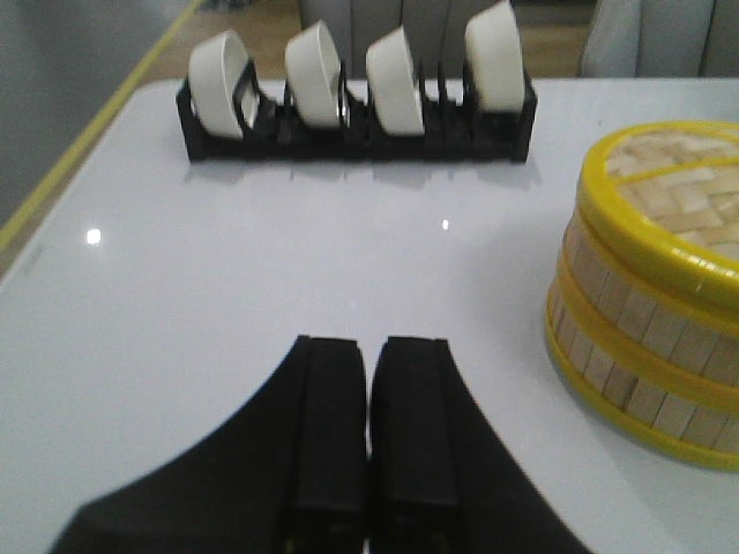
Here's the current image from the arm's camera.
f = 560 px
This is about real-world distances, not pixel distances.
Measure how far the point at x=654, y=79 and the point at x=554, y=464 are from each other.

Around 693 mm.

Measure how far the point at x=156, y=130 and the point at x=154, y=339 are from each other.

Around 371 mm.

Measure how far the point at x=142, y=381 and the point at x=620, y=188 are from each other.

Around 365 mm.

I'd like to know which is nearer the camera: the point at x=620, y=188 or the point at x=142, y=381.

That would be the point at x=620, y=188.

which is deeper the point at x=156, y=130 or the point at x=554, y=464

The point at x=156, y=130 is further.

